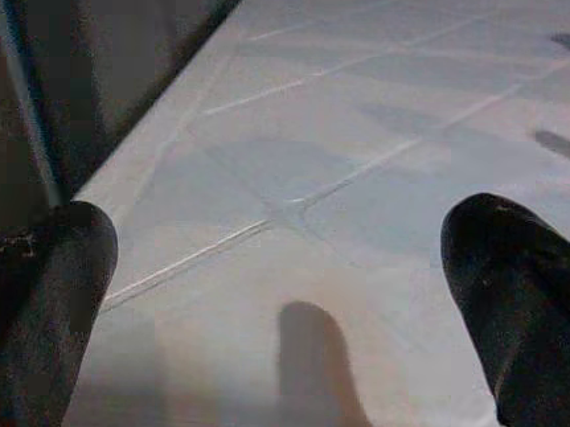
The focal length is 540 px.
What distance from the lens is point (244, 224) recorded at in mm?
217

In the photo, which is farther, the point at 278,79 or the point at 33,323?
the point at 278,79

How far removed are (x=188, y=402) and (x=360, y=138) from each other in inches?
7.04

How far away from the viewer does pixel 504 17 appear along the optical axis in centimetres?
50.6

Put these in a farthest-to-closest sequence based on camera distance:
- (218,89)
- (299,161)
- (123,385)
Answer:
(218,89)
(299,161)
(123,385)

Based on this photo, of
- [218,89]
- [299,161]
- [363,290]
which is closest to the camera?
[363,290]

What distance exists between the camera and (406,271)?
19.2 cm

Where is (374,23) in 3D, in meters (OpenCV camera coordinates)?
(0.082, -0.175, 0.500)

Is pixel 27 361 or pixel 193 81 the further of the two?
pixel 193 81

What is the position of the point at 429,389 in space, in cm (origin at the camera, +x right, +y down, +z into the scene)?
(3.9, 4.8, 15.0)

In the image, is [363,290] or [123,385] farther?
[363,290]

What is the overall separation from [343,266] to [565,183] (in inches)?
4.65

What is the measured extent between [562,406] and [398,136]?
22.6 centimetres

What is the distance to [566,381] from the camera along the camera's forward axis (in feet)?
0.231

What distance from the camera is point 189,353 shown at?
159mm

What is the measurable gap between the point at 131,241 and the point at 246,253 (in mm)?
46

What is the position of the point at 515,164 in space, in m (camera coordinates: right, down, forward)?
(0.106, -0.023, 0.259)

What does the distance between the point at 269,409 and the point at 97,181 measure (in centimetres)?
14.9

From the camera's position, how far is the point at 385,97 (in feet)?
1.101

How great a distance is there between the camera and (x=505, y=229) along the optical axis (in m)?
0.089

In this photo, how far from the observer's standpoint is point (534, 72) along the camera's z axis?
0.372 m

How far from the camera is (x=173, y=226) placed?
0.704ft

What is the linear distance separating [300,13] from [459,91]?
0.835 feet
